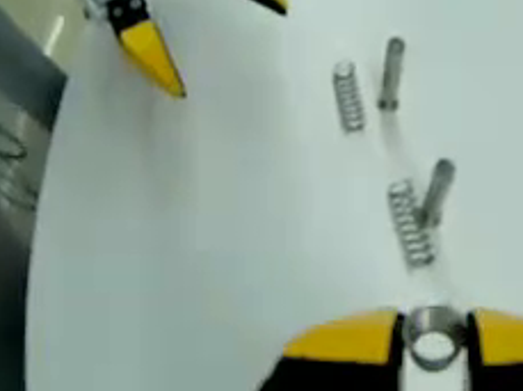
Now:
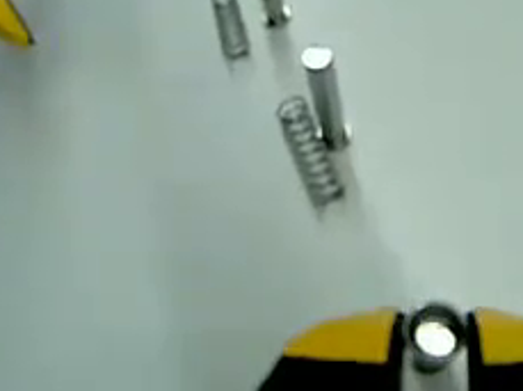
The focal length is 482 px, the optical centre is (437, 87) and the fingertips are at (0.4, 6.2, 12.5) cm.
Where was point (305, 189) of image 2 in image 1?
[400, 249]
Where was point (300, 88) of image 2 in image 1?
[407, 170]
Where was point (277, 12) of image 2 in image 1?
[390, 97]
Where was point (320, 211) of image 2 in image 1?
[411, 269]
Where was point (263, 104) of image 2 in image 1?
[372, 177]
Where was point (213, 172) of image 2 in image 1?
[326, 225]
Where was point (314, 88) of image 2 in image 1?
[421, 176]
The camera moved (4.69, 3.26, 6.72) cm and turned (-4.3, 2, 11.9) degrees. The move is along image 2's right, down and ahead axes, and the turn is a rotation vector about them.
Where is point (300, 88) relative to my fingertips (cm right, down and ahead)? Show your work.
Match in image 1: (407, 170)
Lens distortion: small
Corrected for the turn = (407, 170) rotated by (4.3, -2, -11.9) degrees = (404, 140)
Disparity in x = 404 - 300 = 104 px
Pixels from centre = 404 - 437 = -33 px
Depth = (focal length * move right - pixels from centre * move ahead) / disparity = (482 * 4.69 - (-33) * 6.72) / 104 = (2260.58 - (-221.76)) / 104 = 2482.34 / 104 = 23.9 cm
Right of the camera = (x - centre x) * depth / focal length = (300 - 437) * 23.9 / 482 = -6.8 cm
Down from the camera = (y - centre y) * depth / focal length = (88 - 87) * 23.9 / 482 = 0.0 cm
From the fingertips = (right, down, depth) - fingertips = (-6.8, 0.0, 23.9) - (0.4, 6.2, 12.5) = (-7.2, -6.2, 11.4) cm
Would closing now pinch that exact spot? no
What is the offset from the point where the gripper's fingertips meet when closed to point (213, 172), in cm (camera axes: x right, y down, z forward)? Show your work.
Match in image 1: (326, 225)
Lens distortion: too large to triangulate
Depth by eye ~ 20.6 cm
Right of the camera ~ -10.5 cm
Down from the camera ~ 4.0 cm
From the fingertips = (right, down, depth) - fingertips = (-10.5, 4.0, 20.6) - (0.4, 6.2, 12.5) = (-10.9, -2.2, 8.1) cm
Would closing now pinch that exact spot? no
